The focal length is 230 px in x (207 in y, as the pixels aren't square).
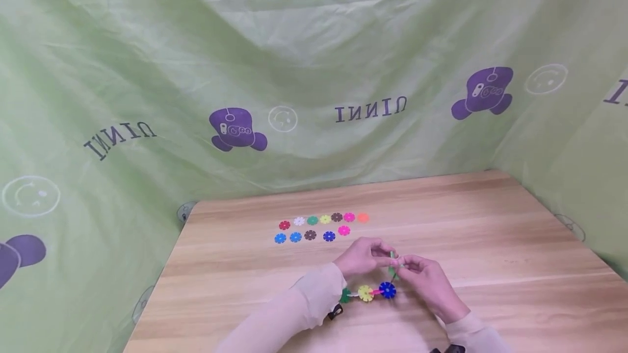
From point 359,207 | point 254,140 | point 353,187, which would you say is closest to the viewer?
point 254,140

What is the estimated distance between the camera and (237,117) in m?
0.54

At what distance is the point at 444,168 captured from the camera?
71.9cm

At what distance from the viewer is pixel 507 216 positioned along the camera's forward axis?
23.18 inches

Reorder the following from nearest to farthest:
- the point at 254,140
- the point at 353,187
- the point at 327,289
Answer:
1. the point at 327,289
2. the point at 254,140
3. the point at 353,187

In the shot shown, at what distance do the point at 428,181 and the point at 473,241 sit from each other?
242mm

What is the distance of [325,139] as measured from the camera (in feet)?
2.01

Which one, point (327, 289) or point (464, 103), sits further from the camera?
point (464, 103)

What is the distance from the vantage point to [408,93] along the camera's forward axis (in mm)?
550

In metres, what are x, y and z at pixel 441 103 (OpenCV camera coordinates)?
(0.325, -0.209, 0.584)

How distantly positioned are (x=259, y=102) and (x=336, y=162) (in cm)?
28.0

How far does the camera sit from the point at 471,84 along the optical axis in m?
0.55

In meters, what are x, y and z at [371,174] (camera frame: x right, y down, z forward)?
(0.182, -0.008, 0.729)

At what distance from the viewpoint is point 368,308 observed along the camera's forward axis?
1.534ft

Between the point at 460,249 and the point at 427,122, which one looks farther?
the point at 427,122

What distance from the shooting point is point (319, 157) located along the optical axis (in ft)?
2.14

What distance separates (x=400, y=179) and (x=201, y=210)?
657 millimetres

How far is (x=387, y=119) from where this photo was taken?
1.957 feet

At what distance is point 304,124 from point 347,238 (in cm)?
34.6

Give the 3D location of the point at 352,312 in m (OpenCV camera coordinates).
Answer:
(0.076, 0.306, 0.465)

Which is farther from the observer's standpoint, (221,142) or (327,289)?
(221,142)

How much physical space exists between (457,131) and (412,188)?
21.6 cm

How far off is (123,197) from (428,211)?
2.510 ft
